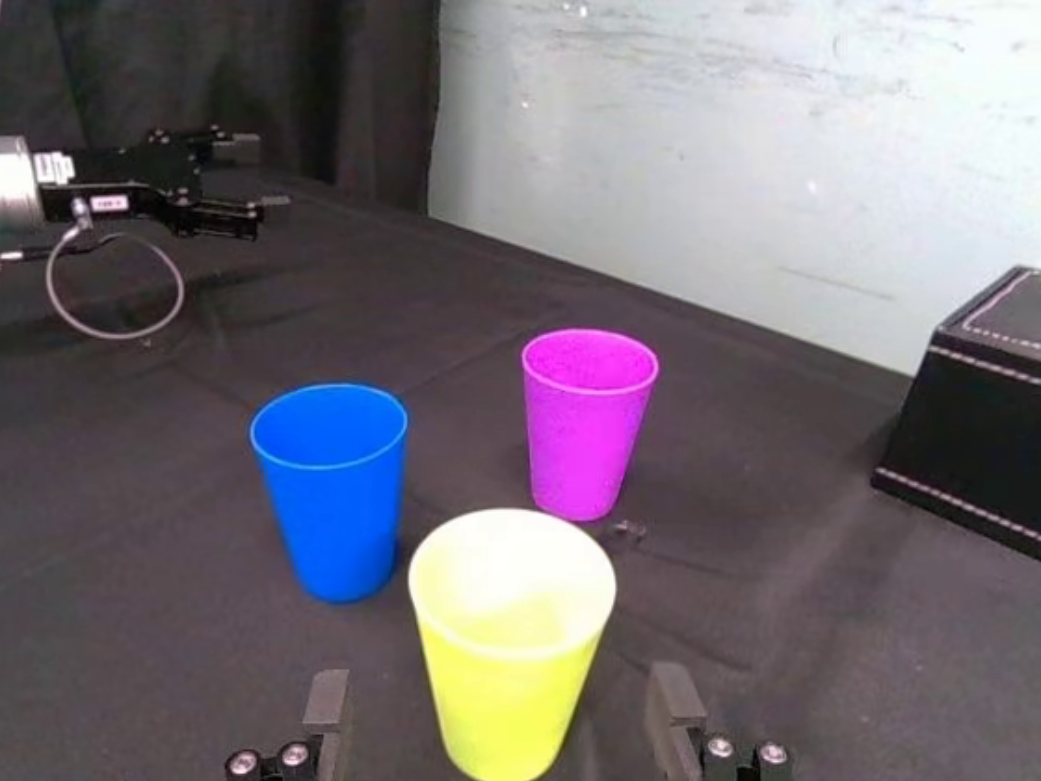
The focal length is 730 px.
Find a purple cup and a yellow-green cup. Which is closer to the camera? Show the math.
Purple cup: pixel (571, 473), depth ≈ 35.3 cm
Yellow-green cup: pixel (510, 584), depth ≈ 26.2 cm
Depths: 26.2 < 35.3
Answer: yellow-green cup
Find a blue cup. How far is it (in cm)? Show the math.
Position in the image: (328, 441)
Edges: (328, 385), (328, 599)
Apparent size = 599 - 385 = 214 px
True size ≈ 9.5 cm
Depth = focal length × true size / apparent size = 730 × 9.5 / 214 = 32.4 cm
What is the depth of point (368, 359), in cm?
51.9
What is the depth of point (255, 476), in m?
0.406
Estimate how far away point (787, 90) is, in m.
0.716
